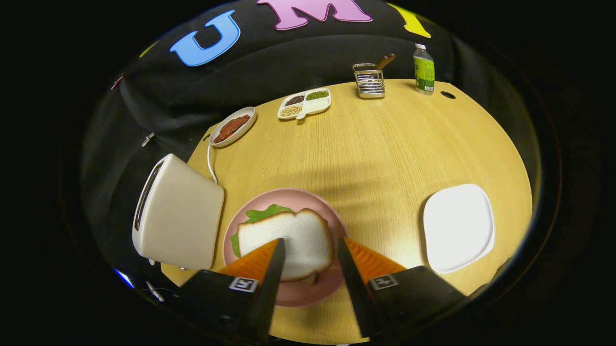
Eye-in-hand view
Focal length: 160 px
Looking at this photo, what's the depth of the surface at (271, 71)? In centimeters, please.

43.5

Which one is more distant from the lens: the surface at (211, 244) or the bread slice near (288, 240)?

surface at (211, 244)

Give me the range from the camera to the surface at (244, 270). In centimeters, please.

8.5

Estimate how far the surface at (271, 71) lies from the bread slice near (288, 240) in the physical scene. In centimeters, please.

61.2

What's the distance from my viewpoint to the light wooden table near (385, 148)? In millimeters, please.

252

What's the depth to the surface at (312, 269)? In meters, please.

0.150

